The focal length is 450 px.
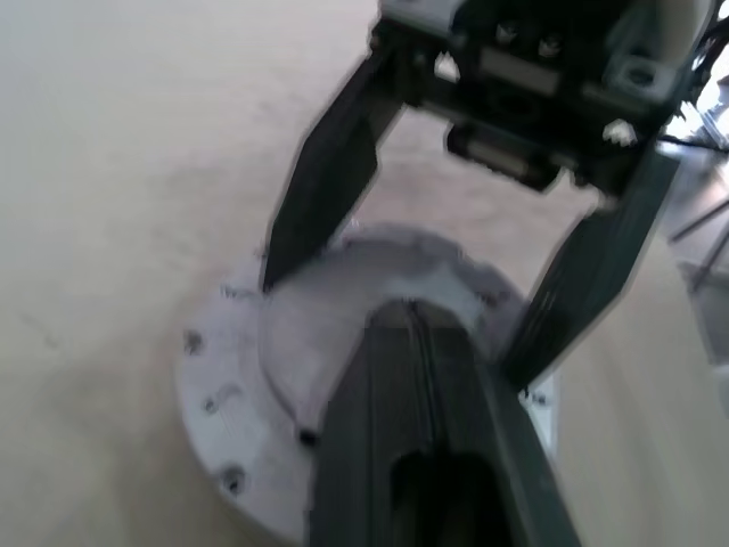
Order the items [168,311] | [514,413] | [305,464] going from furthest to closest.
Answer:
[168,311], [305,464], [514,413]

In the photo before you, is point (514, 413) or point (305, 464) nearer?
point (514, 413)

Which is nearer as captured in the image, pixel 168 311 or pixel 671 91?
pixel 671 91

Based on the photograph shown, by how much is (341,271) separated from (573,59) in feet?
0.239

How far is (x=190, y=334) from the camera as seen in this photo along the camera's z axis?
104 mm

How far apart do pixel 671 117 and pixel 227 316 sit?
0.109 m

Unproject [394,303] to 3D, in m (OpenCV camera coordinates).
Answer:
(0.006, 0.006, 0.095)

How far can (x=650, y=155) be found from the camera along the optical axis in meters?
0.099

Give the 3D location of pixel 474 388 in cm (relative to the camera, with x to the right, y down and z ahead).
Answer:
(1.6, 1.6, 6.5)

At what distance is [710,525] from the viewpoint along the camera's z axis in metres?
0.115

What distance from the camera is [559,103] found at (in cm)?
10.6

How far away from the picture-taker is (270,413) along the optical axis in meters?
0.095

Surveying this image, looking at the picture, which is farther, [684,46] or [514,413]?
[684,46]

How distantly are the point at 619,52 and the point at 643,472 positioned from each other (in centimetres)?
10.7

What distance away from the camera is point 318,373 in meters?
0.100

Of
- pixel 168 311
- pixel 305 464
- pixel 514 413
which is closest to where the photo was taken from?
pixel 514 413

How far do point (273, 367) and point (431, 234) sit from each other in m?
0.059

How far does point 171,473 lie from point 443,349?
74mm

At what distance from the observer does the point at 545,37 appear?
0.326 feet

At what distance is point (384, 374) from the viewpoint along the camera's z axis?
6.7 cm

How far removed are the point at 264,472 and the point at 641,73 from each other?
11.4 cm

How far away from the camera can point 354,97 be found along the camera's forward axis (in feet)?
0.389

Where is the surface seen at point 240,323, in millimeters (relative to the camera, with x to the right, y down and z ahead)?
(-30, 11, 108)
